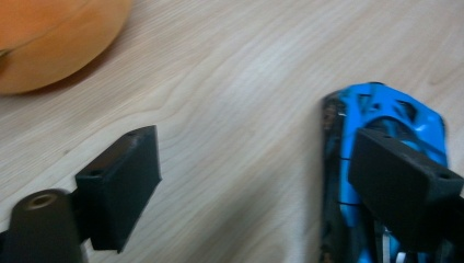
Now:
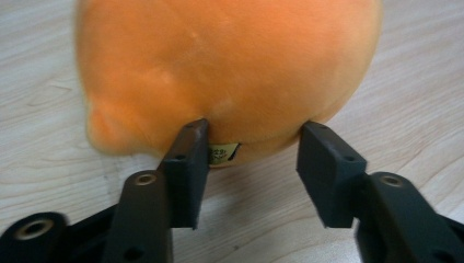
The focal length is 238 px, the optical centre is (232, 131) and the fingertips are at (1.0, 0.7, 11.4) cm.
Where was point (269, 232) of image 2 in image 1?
[94, 133]
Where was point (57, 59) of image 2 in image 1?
out of view
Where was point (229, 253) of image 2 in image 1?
[59, 158]
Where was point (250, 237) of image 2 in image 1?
[78, 141]
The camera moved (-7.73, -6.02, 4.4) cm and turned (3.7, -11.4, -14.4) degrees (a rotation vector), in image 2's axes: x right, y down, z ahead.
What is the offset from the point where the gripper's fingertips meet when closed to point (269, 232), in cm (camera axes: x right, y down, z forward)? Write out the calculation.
Match in image 1: (94, 133)
Lens distortion: small
Without the rotation = (94, 133) rotated by (-3.7, 11.4, 14.4) degrees = (153, 122)
Shift in x = 153 - 269 = -116 px
Pixels from centre = 153 - 232 = -79 px
Depth = (focal length × move right - pixels from centre × move ahead) / shift = (238 × (-7.73) - (-79) × 4.4) / (-116) = (-1839.74 - (-347.6)) / (-116) = -1492.14 / (-116) = 12.9 cm
Right of the camera = (x - centre x) × depth / focal length = (269 - 232) × 12.9 / 238 = 2.0 cm
Down from the camera = (y - centre y) × depth / focal length = (232 - 131) × 12.9 / 238 = 5.5 cm
From the fingertips = (right, down, depth) - fingertips = (2.0, 5.5, 12.9) - (1.0, 0.7, 11.4) = (1.0, 4.8, 1.5) cm
Between the fingers? no
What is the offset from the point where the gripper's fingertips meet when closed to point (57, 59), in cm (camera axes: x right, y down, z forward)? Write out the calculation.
Match in image 1: out of view, so can't triangulate
Depth ≈ 19.8 cm
Right of the camera ≈ -14.7 cm
Down from the camera ≈ -6.1 cm
From the fingertips = (right, down, depth) - fingertips = (-14.7, -6.1, 19.8) - (1.0, 0.7, 11.4) = (-15.7, -6.8, 8.4) cm
Between the fingers? no
